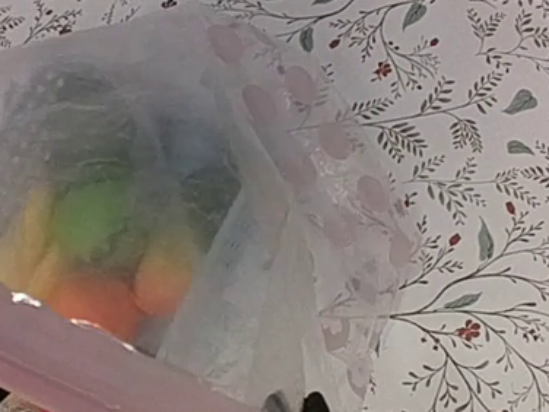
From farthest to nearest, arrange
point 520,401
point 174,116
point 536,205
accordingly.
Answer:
point 174,116, point 536,205, point 520,401

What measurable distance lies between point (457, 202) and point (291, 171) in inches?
5.01

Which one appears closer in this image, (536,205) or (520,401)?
(520,401)

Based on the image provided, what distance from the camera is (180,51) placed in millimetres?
417

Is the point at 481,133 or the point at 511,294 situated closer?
the point at 511,294

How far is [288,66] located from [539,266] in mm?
256

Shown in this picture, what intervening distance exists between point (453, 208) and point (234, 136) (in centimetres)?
17.6

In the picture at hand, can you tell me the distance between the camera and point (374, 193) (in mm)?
367

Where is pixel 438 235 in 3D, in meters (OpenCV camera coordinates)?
(0.121, 0.023, 0.354)

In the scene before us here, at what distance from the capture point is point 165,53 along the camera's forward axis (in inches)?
16.44

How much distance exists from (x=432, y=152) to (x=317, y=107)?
0.321ft

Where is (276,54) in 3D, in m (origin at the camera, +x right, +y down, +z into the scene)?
(0.002, -0.127, 0.407)

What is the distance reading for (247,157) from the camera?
1.232 feet

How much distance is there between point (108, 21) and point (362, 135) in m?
0.274

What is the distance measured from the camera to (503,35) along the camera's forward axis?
14.67 inches

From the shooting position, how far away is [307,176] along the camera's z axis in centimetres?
36.9

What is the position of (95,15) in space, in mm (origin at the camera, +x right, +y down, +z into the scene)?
(-182, -188, 455)

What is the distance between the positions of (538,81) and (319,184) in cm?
20.2

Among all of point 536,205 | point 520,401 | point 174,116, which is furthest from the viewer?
point 174,116

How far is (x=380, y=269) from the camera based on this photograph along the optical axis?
1.166 feet

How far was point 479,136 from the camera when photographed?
1.186 ft

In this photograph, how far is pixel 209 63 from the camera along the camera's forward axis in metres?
0.412

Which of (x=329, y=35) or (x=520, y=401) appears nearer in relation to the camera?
(x=520, y=401)
